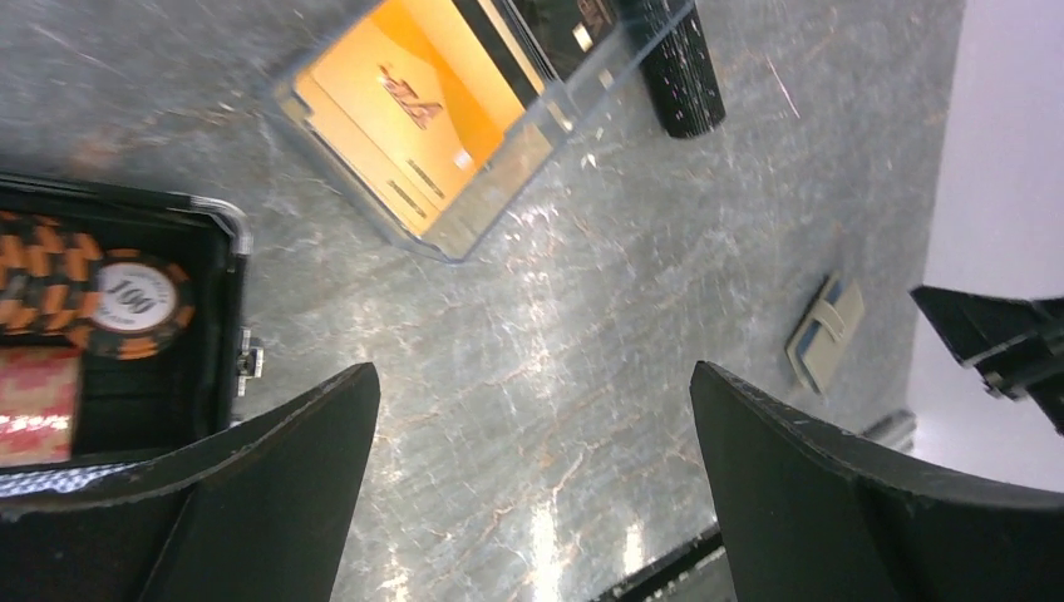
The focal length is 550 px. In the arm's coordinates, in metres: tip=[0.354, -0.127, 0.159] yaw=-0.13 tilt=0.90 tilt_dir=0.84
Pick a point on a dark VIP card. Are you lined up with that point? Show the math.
Dark VIP card: pixel (570, 24)
Where the gripper would land if lowered straight down: (360, 296)
Error right in the picture ≈ 0.114 m
Error up in the picture ≈ 0.140 m
Picture right, in the arm's axes = (cos(yaw), sin(yaw)) = (cos(-0.13), sin(-0.13)) = (0.992, -0.130)
Picture up, in the arm's axes = (-sin(yaw), cos(yaw)) = (0.130, 0.992)
Move = error right * picture right + error up * picture up = 0.114 * (0.992, -0.130) + 0.140 * (0.130, 0.992) = (0.131, 0.124) m
Target = tip + move = (0.354, -0.127) + (0.131, 0.124) = (0.485, -0.003) m
Length of the move = sqrt(0.131^2 + 0.124^2) = 0.180 m
Lined up (within 0.02 m)? 0.180 >= 0.02, so no
